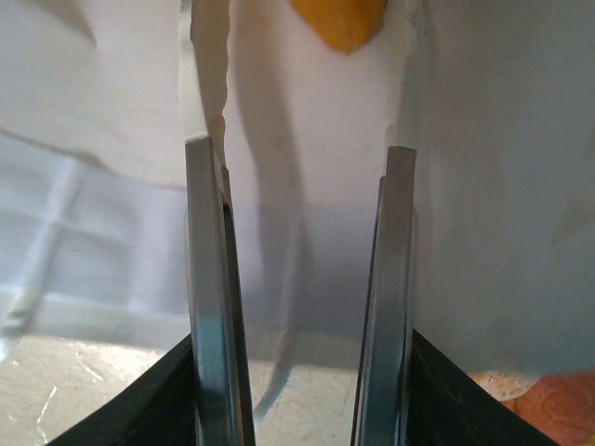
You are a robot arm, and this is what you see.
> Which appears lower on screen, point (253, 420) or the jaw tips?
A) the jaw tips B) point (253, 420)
B)
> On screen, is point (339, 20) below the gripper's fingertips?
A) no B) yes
A)
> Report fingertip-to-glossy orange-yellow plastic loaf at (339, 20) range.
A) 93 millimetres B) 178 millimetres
B)
